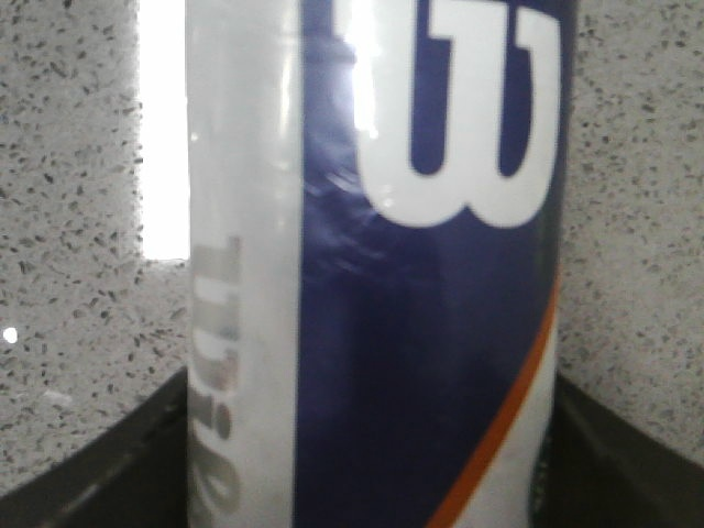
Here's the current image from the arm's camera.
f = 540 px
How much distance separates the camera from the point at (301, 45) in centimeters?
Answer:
7.3
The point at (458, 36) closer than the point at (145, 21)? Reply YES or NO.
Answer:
YES
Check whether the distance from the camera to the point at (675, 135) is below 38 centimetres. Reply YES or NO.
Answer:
YES
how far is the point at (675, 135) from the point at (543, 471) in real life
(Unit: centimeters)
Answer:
11.4
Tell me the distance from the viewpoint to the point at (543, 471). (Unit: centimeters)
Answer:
8.8
